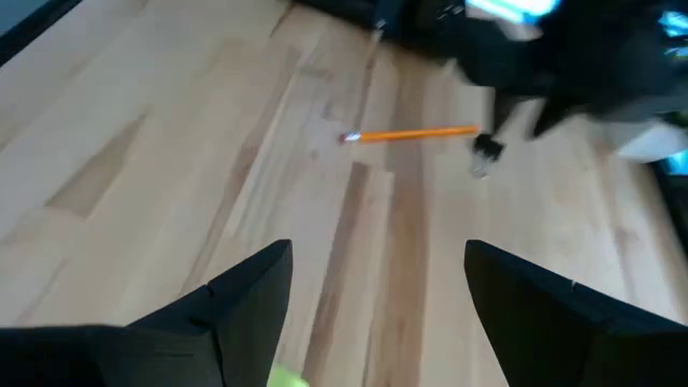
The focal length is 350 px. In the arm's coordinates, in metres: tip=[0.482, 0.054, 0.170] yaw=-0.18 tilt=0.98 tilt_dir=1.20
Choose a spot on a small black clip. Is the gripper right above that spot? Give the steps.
Small black clip: at (483, 151)
Where the gripper would land: (299, 353)
Error right in the image ~ 0.193 m
Error up in the image ~ 0.225 m
Image right, in the arm's axes = (cos(yaw), sin(yaw)) = (cos(-0.18), sin(-0.18)) = (0.984, -0.179)
Image up, in the arm's axes = (-sin(yaw), cos(yaw)) = (0.179, 0.984)
Move = error right * image right + error up * image up = 0.193 * (0.984, -0.179) + 0.225 * (0.179, 0.984) = (0.230, 0.187) m
Goal = tip + move = (0.482, 0.054) + (0.230, 0.187) = (0.712, 0.241) m
Distance to move = sqrt(0.230**2 + 0.187**2) = 0.296 m
Lined up (within 0.02 m)? 0.296 >= 0.02, so no
